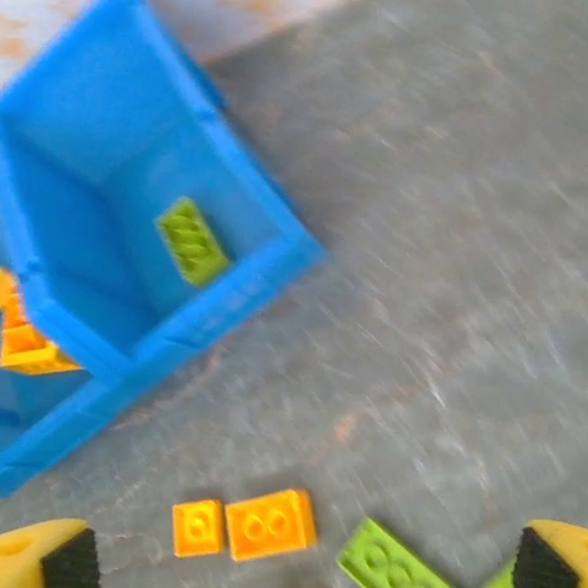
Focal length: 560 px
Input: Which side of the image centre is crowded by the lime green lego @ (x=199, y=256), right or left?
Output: left
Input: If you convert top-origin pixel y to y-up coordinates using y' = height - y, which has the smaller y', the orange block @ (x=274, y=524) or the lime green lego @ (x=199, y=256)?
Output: the orange block
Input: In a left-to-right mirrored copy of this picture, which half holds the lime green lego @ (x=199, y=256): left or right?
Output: right
